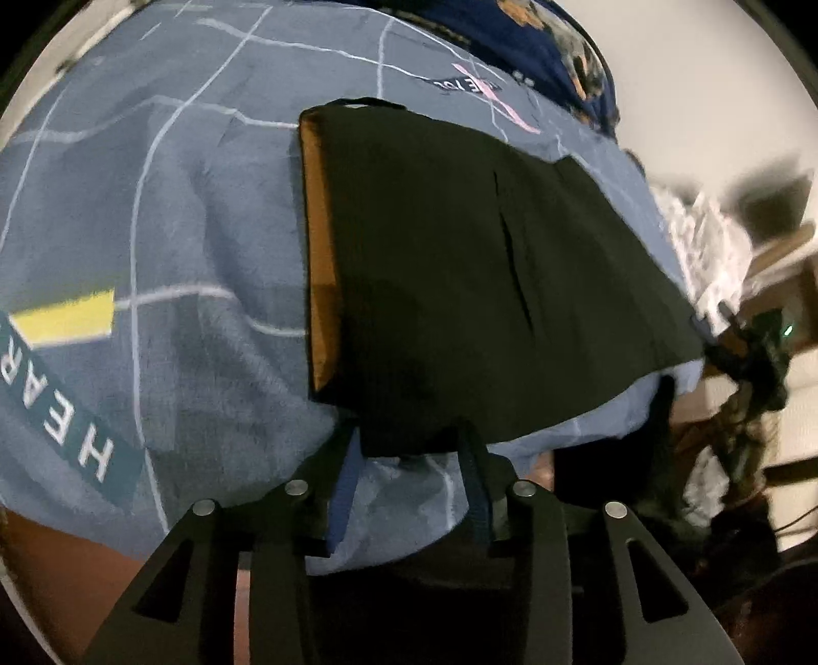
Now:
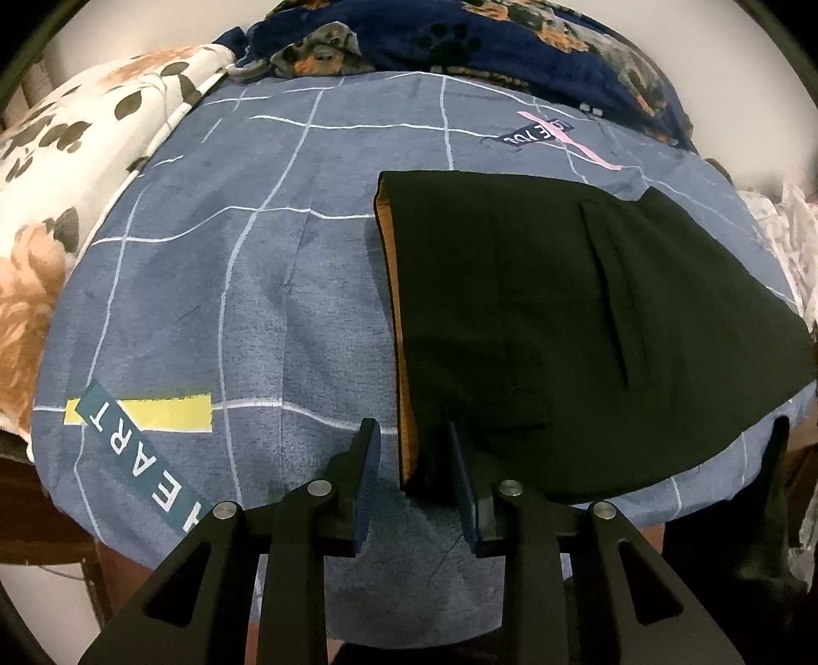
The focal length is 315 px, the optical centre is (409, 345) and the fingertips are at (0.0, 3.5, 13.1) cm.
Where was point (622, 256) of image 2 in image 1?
[532, 212]
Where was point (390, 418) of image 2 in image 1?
[297, 319]
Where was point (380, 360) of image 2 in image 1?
[290, 260]
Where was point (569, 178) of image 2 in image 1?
[489, 131]
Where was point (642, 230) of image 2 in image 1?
[553, 192]
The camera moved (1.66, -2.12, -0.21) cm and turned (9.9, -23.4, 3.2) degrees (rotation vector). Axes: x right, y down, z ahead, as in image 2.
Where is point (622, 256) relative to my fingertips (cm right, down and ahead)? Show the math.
Match in image 1: (532, 212)
Lens distortion: too large to triangulate
Depth by eye ≈ 14.0 cm
Right of the camera ≈ 11.8 cm
Down from the camera ≈ -4.9 cm
Offset = (right, down, depth) - fingertips = (11.8, -4.9, 14.0) - (0.0, 3.5, 13.1) = (11.8, -8.4, 0.9) cm
Between the fingers? no
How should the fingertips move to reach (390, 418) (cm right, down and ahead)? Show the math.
Match in image 1: (297, 319)
Lens distortion: small
Without the rotation = (297, 319) rotated by (-9.9, 23.4, -3.2) degrees = (431, 377)
Disparity in x = 431 - 390 = 41 px
Pixels from centre = 431 - 409 = 22 px
Depth = (focal length * move right - pixels from centre * move ahead) / disparity = (315 * 1.66 - 22 * (-0.21)) / 41 = (522.9 - (-4.62)) / 41 = 527.52 / 41 = 12.9 cm
Right of the camera = (x - centre x) * depth / focal length = (390 - 409) * 12.9 / 315 = -0.8 cm
Down from the camera = (y - centre y) * depth / focal length = (418 - 345) * 12.9 / 315 = 3.0 cm
Offset = (right, down, depth) - fingertips = (-0.8, 3.0, 12.9) - (0.0, 3.5, 13.1) = (-0.8, -0.5, -0.2) cm
Between the fingers? yes
